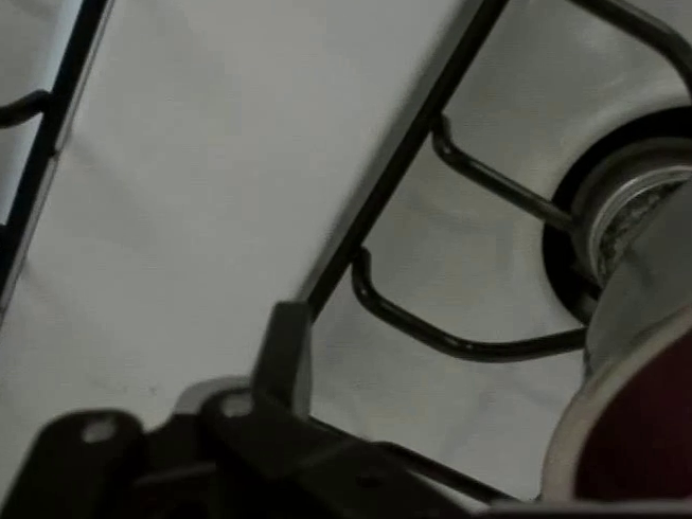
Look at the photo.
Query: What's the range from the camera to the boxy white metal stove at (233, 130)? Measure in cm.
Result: 26.8 centimetres
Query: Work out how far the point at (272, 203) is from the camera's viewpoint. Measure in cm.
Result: 28.0 centimetres
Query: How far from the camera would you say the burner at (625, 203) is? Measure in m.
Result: 0.278 metres
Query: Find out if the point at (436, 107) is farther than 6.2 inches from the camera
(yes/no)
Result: yes
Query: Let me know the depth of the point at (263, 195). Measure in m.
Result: 0.279 metres
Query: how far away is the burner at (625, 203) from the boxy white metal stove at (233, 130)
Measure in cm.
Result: 14.2 centimetres
